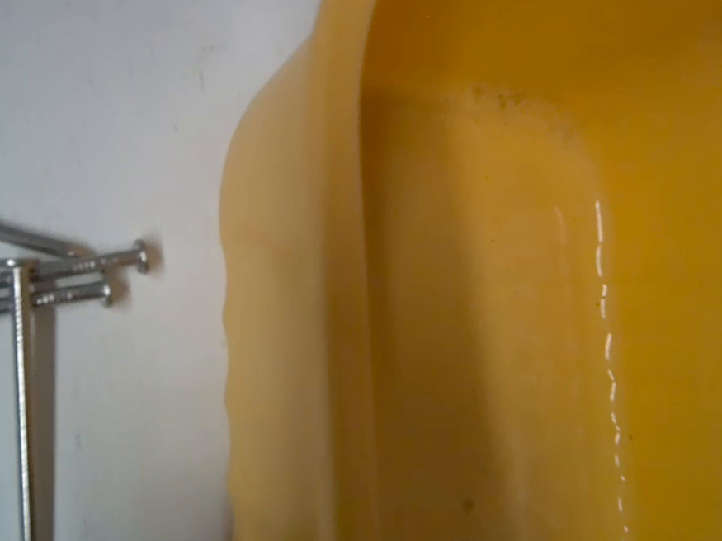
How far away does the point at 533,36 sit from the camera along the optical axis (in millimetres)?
146

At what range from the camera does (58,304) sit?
0.334 feet

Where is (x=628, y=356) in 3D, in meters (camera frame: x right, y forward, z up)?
(0.091, 0.198, -0.027)

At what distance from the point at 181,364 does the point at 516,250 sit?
0.11 m

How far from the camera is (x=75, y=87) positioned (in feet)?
0.35

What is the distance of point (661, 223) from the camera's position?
7.37 inches

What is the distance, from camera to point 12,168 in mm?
99

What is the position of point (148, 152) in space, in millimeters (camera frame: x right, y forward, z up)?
(-45, 114, 23)

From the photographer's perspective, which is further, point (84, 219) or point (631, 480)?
point (631, 480)

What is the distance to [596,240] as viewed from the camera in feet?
0.65

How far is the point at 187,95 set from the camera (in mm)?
120

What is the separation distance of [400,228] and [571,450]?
9.5 cm

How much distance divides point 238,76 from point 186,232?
37mm

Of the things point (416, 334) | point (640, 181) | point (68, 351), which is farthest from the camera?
point (640, 181)

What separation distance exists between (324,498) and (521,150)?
133 mm

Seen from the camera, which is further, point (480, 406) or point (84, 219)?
point (480, 406)

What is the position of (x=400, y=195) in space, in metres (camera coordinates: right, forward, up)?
(0.010, 0.148, 0.019)

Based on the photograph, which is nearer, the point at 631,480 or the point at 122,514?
the point at 122,514

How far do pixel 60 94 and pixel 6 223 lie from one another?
0.03m

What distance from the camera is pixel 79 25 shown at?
10.7 cm

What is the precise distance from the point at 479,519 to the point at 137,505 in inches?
3.77

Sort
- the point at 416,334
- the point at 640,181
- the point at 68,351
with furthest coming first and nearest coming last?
the point at 640,181 → the point at 416,334 → the point at 68,351

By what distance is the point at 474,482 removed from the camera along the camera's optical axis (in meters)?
0.16
